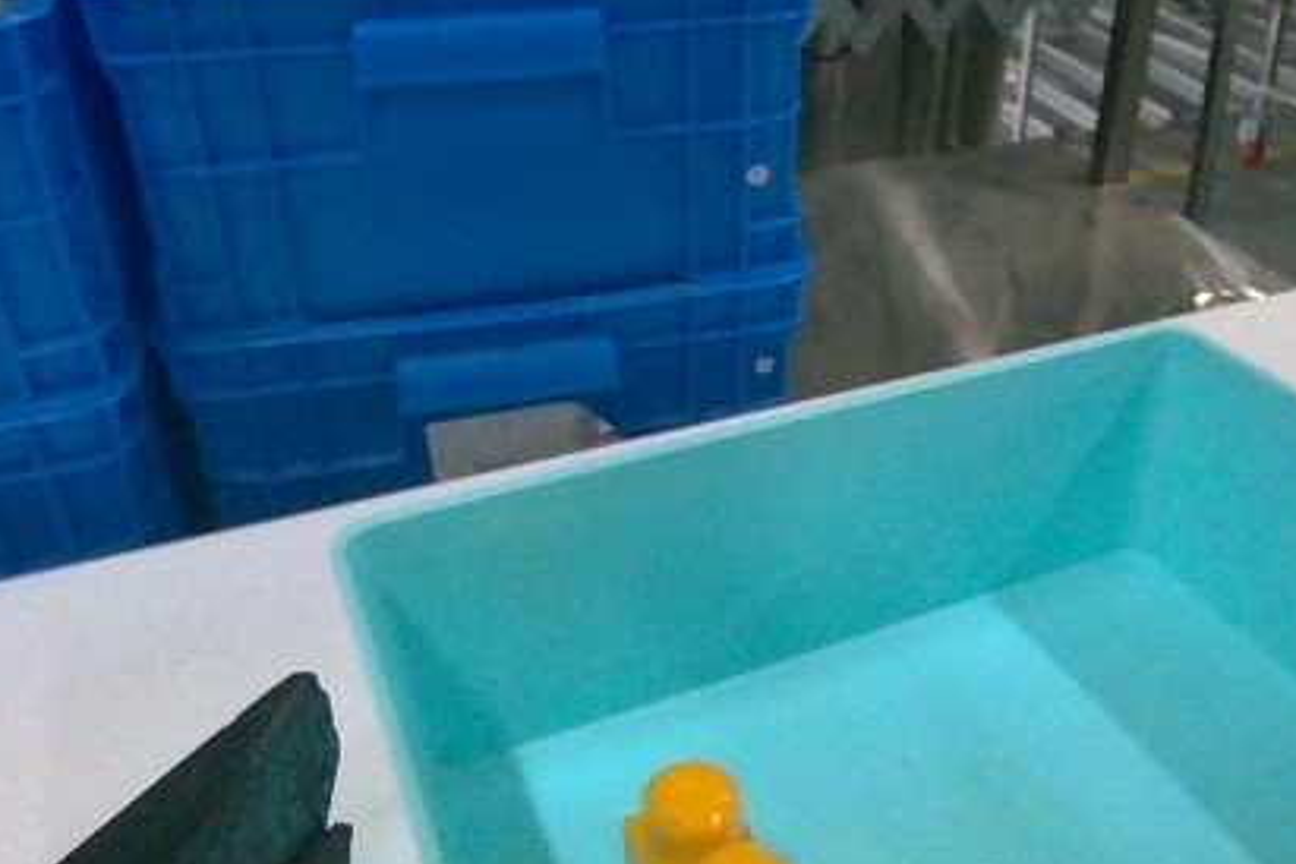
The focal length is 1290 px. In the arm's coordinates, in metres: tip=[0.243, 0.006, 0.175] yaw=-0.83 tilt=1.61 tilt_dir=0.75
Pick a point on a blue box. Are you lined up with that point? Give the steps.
Blue box: pixel (758, 443)
Spot straight below the gripper: below the image
Gap right in the image ≈ -0.010 m
Gap up in the image ≈ 0.293 m
Image right, in the arm's axes = (cos(yaw), sin(yaw)) = (cos(-0.83), sin(-0.83)) = (0.675, -0.738)
Image up, in the arm's axes = (-sin(yaw), cos(yaw)) = (0.738, 0.675)
Move = gap right × image right + gap up × image up = -0.010 × (0.675, -0.738) + 0.293 × (0.738, 0.675) = (0.209, 0.205) m
Target = tip + move = (0.243, 0.006) + (0.209, 0.205) = (0.452, 0.211) m
Distance to move = √(0.209² + 0.205²) = 0.293 m
Lined up (within 0.02 m)? 0.293 ≥ 0.02, so no
